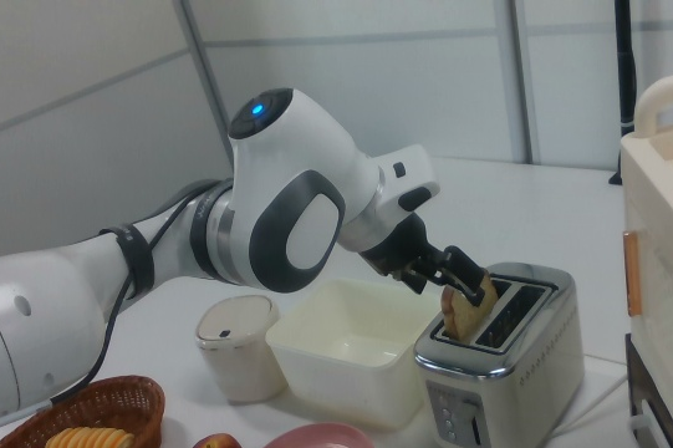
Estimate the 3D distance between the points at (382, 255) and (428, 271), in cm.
7.2
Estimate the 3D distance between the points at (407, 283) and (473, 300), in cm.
9.4
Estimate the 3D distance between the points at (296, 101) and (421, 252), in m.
0.222
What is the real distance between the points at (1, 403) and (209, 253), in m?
0.239
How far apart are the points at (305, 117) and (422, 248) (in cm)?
20.8
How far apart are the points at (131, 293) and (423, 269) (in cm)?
31.5
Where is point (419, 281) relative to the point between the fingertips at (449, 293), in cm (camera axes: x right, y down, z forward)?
-3.5, -1.4, 2.4
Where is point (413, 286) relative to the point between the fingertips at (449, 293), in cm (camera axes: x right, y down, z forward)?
-4.3, -0.8, 1.7
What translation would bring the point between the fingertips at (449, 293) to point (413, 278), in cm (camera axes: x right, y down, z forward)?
-4.3, -1.8, 1.4
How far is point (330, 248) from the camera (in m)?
0.687
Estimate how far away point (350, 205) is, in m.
0.726
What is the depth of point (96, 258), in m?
0.644
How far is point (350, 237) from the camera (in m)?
0.756
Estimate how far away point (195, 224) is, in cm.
70.6
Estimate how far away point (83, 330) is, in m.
0.533
